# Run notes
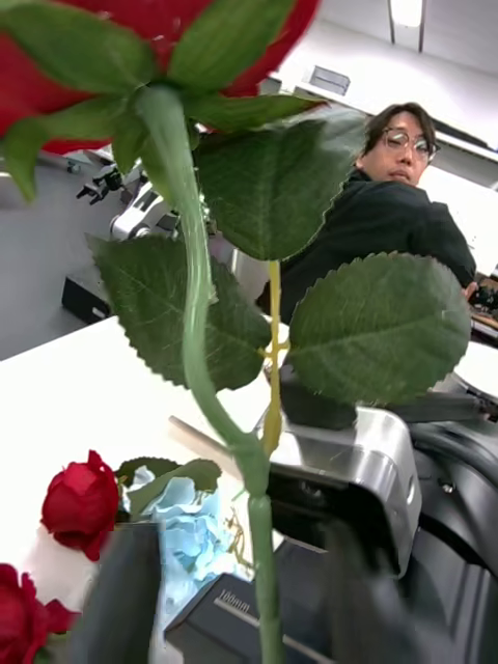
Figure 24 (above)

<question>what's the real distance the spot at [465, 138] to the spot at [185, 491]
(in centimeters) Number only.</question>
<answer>566</answer>
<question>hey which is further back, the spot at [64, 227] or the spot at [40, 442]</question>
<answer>spot at [64, 227]</answer>
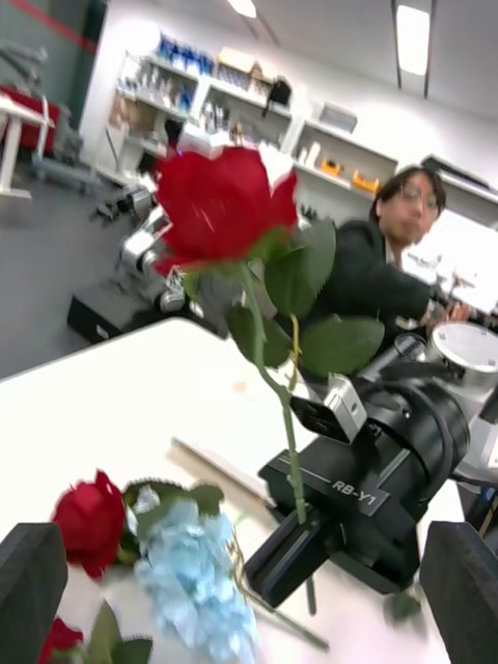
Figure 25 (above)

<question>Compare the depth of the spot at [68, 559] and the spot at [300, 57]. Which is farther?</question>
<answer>spot at [300, 57]</answer>
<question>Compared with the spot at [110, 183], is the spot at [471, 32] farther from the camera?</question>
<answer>no</answer>
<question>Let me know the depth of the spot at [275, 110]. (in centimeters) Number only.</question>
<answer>541</answer>
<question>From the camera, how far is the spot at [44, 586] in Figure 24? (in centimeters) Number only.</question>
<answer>35</answer>
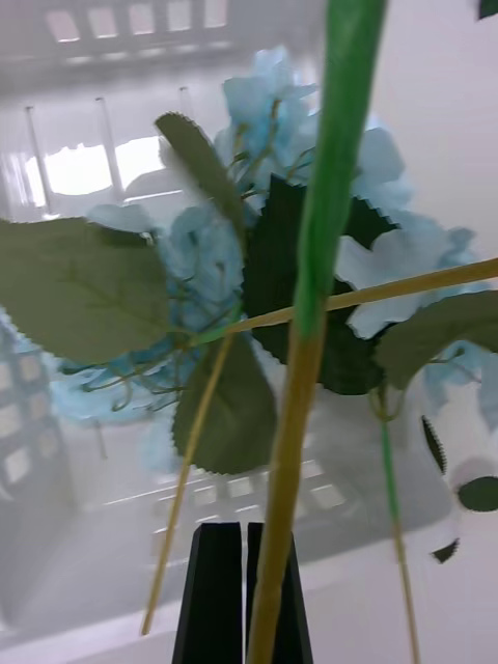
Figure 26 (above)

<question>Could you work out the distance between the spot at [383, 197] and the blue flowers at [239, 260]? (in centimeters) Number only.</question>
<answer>10</answer>
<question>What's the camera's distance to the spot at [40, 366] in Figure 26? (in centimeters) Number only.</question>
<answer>28</answer>
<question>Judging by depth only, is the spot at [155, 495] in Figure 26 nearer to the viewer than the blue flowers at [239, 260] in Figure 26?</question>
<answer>no</answer>
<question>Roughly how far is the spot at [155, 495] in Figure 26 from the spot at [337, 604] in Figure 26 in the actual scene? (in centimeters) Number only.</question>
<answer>18</answer>
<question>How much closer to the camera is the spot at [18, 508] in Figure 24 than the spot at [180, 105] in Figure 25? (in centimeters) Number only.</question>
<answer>534</answer>
